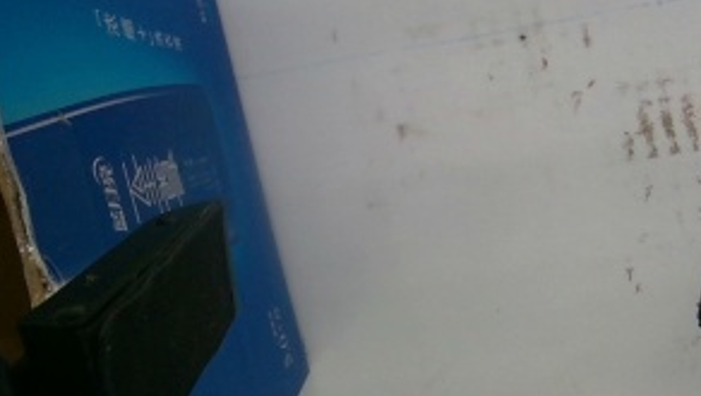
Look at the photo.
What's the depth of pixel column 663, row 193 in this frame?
around 0.255 metres
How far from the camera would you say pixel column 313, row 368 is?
around 0.300 metres
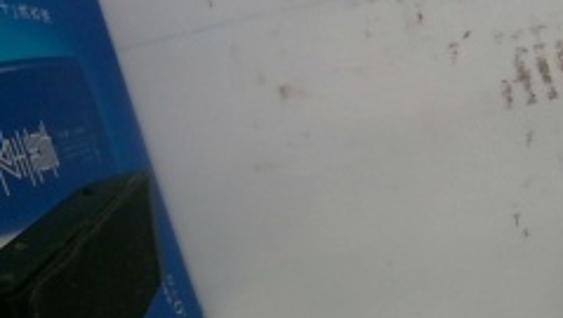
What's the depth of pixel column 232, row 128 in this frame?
around 0.275 metres
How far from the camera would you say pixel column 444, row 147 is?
around 0.266 metres
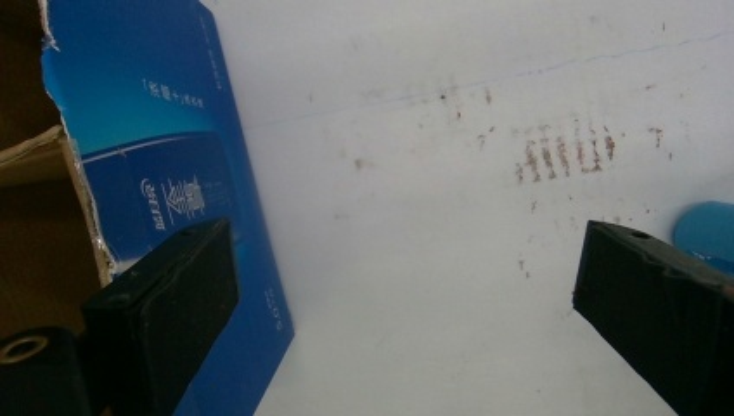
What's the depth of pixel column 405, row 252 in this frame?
around 0.286 metres
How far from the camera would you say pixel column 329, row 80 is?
around 0.268 metres
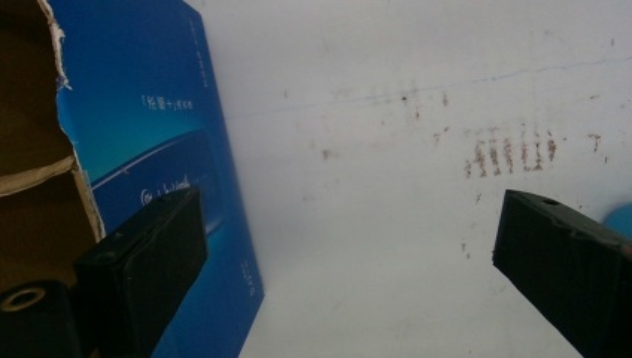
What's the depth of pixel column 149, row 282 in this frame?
around 0.068 metres
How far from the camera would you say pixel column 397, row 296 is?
around 0.295 metres
